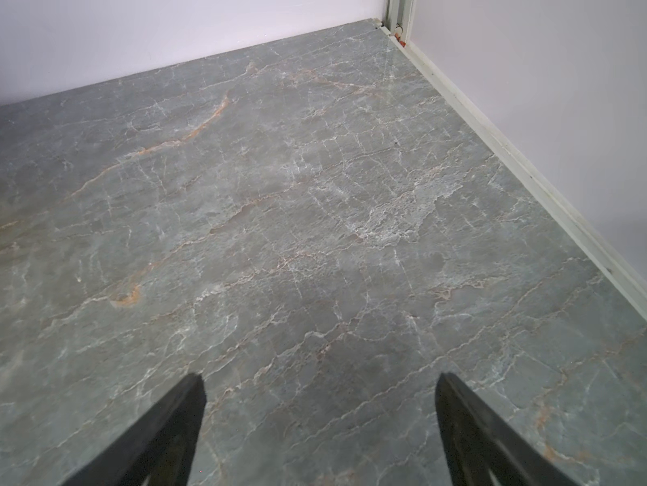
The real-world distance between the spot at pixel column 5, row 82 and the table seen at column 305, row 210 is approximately 415 millimeters.
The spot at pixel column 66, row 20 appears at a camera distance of 302 millimeters.
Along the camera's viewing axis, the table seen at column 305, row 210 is 216 millimeters out.
